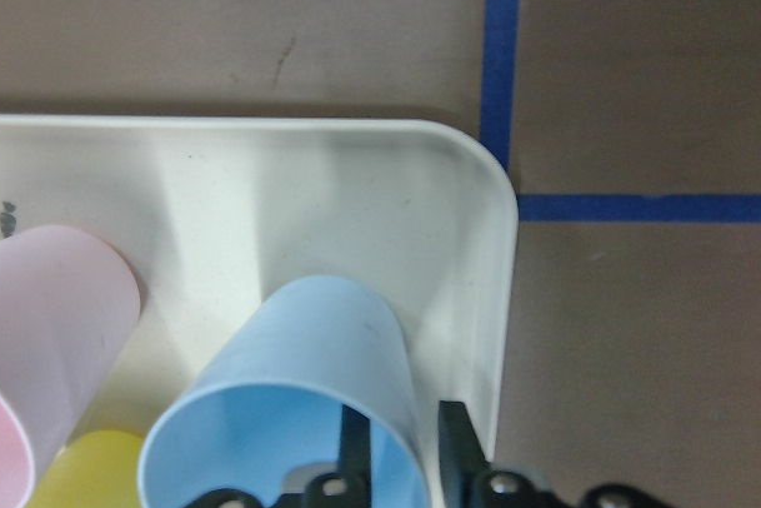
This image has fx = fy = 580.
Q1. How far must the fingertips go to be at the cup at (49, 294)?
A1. 11.8 cm

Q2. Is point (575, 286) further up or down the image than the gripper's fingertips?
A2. up

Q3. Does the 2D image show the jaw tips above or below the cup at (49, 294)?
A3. below

